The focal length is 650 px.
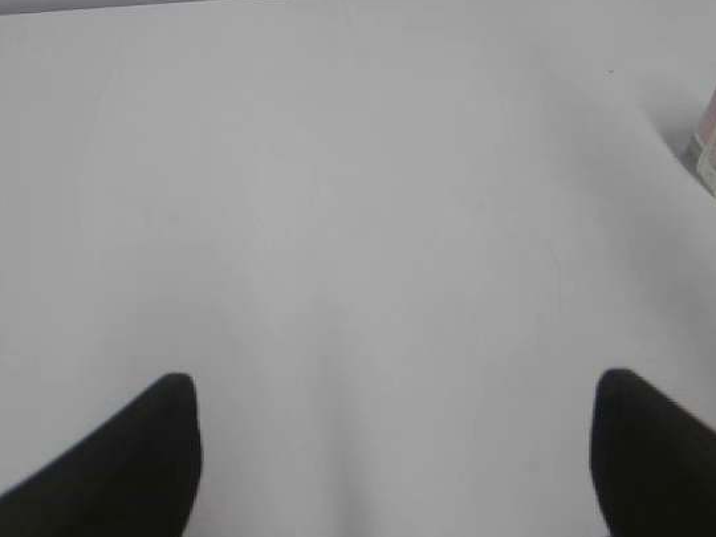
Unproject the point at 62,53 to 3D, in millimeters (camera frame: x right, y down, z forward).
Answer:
(-228, -167, 509)

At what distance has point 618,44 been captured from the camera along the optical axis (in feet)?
1.65

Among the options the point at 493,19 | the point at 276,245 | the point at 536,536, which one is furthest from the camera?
the point at 493,19

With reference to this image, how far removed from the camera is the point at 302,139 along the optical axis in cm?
43.7

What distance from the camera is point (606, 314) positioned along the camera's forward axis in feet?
1.10

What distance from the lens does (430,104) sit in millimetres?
460

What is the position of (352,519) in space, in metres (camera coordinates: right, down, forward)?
(-0.002, 0.103, 0.276)

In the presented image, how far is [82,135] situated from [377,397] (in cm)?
27.8

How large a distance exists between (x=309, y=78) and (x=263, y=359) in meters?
0.24

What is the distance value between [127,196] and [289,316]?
0.14 m

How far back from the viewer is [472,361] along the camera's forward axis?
1.055ft

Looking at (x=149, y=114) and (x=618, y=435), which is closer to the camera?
(x=618, y=435)

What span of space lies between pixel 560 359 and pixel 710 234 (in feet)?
0.43

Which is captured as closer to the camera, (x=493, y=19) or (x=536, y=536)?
(x=536, y=536)

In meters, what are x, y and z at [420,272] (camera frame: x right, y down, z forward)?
(0.035, 0.002, 0.359)

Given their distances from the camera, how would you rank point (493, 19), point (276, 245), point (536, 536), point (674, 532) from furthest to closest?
point (493, 19) → point (276, 245) → point (536, 536) → point (674, 532)

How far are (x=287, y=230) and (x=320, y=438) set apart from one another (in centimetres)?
13.2

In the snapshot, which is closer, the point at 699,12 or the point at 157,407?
the point at 157,407

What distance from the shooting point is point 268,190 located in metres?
0.41

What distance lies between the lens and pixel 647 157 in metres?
0.41

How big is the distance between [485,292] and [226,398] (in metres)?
0.14

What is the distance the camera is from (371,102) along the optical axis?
0.46 metres

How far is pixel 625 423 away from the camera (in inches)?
3.88
